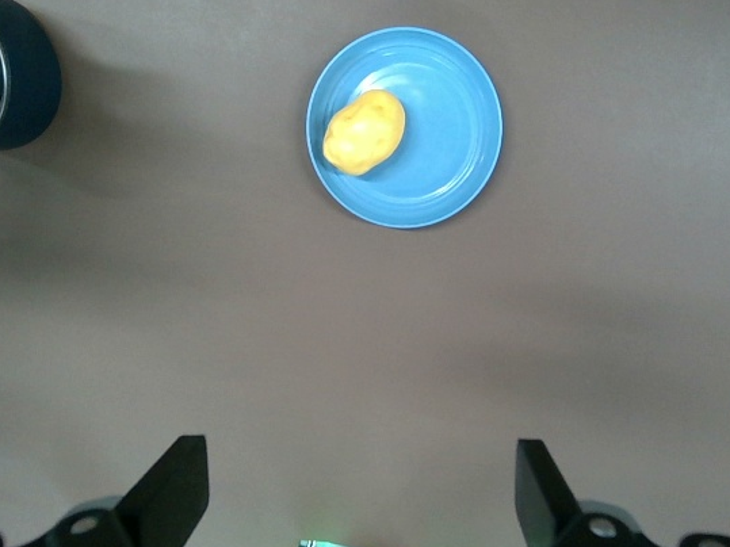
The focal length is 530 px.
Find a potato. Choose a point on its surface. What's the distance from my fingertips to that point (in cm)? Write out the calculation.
Where the fingertips would meet: at (367, 450), depth ≈ 16.4 cm
Potato: at (366, 133), depth ≈ 50.2 cm
Ahead = object depth - fingertip depth = 50.2 - 16.4 = 33.8 cm
Right of the fingertips ≈ -2.3 cm
Down from the fingertips ≈ -18.1 cm
Total distance = √(ahead² + right² + down²) = √(33.8² + (-2.3)² + (-18.1)²) = 38.4 cm
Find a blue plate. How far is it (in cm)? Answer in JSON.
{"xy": [438, 188], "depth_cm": 55.6}
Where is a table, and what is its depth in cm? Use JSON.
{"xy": [615, 325], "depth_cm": 59.5}
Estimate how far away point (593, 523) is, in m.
0.106
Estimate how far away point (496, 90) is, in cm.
54.0
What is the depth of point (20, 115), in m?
0.507
